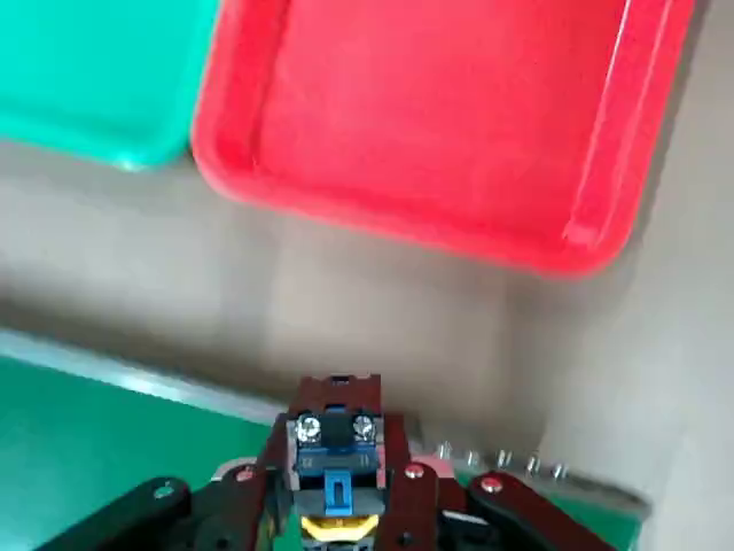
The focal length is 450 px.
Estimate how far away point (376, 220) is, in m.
0.259
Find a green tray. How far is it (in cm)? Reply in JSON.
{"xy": [100, 75], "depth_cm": 29.8}
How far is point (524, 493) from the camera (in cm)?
9.9
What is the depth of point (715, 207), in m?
0.278
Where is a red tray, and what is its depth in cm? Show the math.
Location: (485, 129)
Opposite edges: (193, 137), (655, 137)
Apparent size = 655 - 193 = 462 px
Actual size ≈ 26.9 cm
Distance = focal length * actual size / apparent size = 450 * 26.9 / 462 = 26.2 cm
